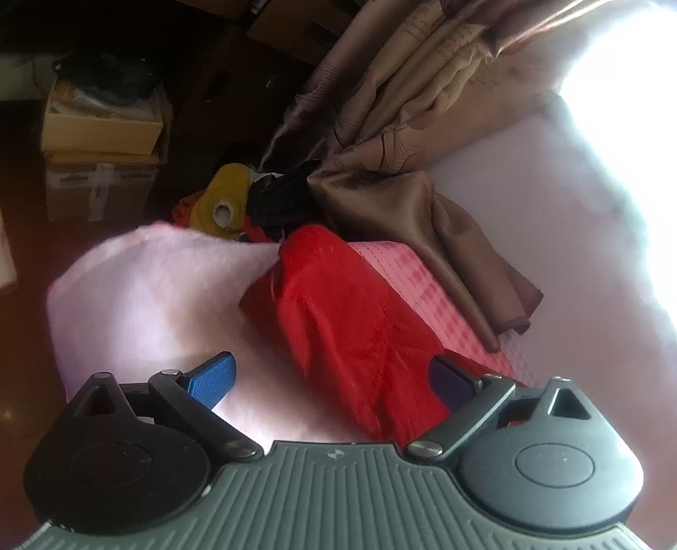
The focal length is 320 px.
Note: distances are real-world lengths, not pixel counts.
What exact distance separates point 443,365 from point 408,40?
560 millimetres

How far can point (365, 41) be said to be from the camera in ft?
1.587

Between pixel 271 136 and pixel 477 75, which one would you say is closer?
pixel 477 75

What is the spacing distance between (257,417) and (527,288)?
49.7 cm

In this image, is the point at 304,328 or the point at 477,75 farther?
the point at 477,75

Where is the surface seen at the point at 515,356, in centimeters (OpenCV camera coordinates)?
(31.1, 13.1, 49.4)

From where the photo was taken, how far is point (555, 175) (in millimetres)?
505

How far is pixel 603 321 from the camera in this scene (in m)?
0.477

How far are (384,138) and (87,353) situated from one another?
49.6 cm

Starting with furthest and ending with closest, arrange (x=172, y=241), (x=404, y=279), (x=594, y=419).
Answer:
(x=404, y=279)
(x=172, y=241)
(x=594, y=419)

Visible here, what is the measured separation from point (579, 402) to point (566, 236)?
0.597 m

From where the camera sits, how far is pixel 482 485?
4.7 cm

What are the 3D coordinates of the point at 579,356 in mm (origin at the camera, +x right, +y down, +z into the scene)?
(498, 154, 510)

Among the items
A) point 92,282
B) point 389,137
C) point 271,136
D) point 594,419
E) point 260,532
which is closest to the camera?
point 260,532

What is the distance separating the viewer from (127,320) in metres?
0.116

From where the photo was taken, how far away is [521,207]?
553mm

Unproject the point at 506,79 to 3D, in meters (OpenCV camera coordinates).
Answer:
(0.290, -0.359, 0.413)

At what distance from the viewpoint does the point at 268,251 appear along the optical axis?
198 mm

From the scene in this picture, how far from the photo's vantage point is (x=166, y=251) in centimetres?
14.9

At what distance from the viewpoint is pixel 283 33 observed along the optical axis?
44.0 centimetres

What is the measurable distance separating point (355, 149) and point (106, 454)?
0.518 metres

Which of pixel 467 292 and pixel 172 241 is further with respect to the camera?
pixel 467 292

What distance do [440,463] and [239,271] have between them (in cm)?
14.8
